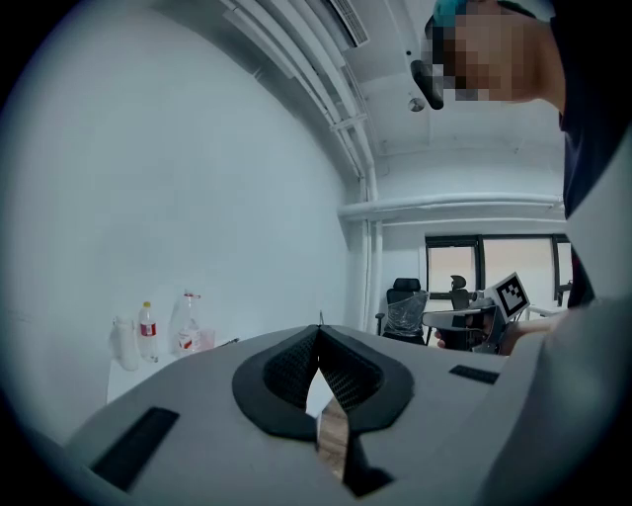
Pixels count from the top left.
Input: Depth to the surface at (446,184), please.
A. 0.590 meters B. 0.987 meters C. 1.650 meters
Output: C. 1.650 meters
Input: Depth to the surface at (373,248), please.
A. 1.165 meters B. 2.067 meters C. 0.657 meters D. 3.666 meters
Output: B. 2.067 meters
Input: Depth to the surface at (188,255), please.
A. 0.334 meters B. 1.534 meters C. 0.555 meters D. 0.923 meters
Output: C. 0.555 meters
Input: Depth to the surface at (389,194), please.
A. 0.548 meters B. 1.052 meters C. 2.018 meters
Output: C. 2.018 meters
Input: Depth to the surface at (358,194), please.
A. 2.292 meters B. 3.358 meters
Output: A. 2.292 meters
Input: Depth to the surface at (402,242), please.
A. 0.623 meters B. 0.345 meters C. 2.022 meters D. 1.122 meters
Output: C. 2.022 meters
